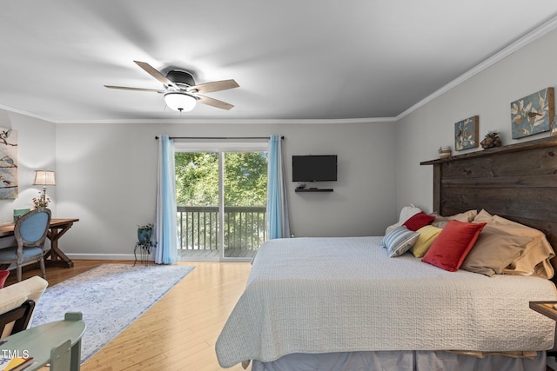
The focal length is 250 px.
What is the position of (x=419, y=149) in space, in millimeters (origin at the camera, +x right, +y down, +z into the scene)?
(2052, -530, 3643)

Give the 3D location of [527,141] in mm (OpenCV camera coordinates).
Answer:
(1933, -344, 1946)

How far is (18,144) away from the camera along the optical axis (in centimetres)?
394

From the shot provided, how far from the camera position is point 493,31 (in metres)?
1.95

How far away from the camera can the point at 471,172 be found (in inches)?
101

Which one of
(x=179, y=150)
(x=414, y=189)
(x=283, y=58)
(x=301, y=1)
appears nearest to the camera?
(x=301, y=1)

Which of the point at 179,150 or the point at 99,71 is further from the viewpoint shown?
the point at 179,150

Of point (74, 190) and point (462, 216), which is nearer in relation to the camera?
point (462, 216)

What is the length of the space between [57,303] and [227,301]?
1912 millimetres

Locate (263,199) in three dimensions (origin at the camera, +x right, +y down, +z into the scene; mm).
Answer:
(-277, 253, 4559)

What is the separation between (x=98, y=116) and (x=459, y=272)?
5361mm

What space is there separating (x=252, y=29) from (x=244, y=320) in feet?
6.89

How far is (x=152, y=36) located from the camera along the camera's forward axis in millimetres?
1998

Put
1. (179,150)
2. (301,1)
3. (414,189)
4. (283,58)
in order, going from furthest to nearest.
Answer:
1. (179,150)
2. (414,189)
3. (283,58)
4. (301,1)

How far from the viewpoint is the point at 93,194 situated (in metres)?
4.52

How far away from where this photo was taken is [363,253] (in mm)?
2432

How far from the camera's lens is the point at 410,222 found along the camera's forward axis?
9.50ft

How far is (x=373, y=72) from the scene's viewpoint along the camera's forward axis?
8.63 feet

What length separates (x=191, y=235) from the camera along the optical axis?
465 cm

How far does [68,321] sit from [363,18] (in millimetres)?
2585

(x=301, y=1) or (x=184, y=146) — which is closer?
(x=301, y=1)

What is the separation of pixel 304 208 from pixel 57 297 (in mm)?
3548

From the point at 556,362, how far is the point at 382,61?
2.72m
